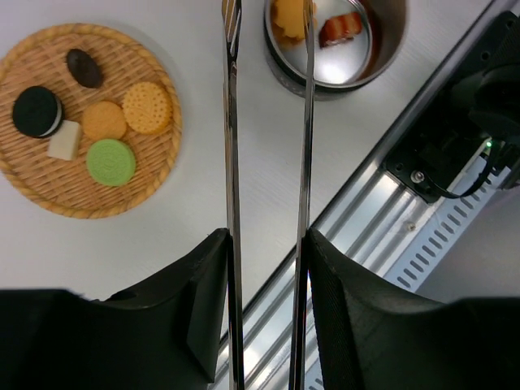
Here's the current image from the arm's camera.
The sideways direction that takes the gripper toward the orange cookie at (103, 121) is left.
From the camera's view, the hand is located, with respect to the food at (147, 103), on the right.
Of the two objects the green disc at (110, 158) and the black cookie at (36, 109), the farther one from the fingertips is the black cookie.
